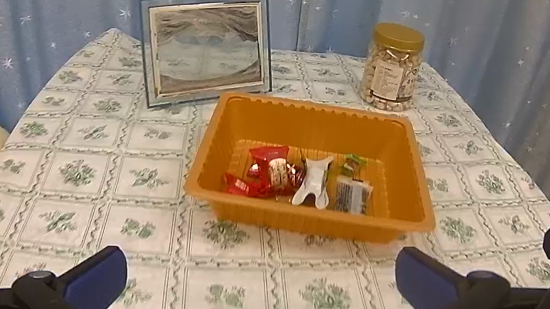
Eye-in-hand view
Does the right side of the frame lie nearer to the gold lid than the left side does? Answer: yes
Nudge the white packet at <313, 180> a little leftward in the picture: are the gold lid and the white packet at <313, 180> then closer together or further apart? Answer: further apart
